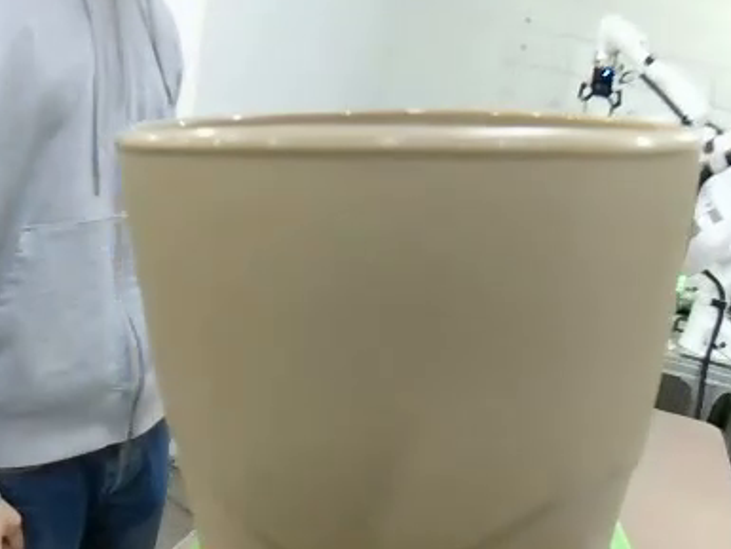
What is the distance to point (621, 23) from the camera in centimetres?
202.9

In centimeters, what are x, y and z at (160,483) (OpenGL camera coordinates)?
(-28.5, -28.9, -89.9)

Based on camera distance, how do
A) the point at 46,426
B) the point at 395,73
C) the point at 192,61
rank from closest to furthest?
the point at 46,426
the point at 192,61
the point at 395,73

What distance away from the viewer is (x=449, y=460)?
6.9 cm

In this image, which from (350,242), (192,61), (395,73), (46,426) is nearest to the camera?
(350,242)

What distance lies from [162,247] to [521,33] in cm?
373.9

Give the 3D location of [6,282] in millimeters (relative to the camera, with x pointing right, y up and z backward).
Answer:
(-357, -2, -623)

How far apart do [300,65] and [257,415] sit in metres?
2.800

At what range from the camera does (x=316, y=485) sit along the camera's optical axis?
7.2cm

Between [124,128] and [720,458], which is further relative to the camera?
[720,458]

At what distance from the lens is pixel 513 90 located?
3546 millimetres

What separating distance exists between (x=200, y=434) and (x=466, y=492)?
3.2 centimetres

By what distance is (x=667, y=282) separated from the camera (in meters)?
0.073

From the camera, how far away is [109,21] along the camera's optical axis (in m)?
0.675

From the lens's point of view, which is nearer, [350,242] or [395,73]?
[350,242]

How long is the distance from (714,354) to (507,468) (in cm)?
219.2

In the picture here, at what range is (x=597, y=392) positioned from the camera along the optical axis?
0.233ft

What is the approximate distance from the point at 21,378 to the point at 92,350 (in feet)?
0.279

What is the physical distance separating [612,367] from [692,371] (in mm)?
2149

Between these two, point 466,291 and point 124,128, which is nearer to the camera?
point 466,291

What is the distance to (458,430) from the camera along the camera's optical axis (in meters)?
0.068

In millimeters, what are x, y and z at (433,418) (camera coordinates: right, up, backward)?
(7, -14, -67)

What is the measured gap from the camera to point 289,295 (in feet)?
0.210
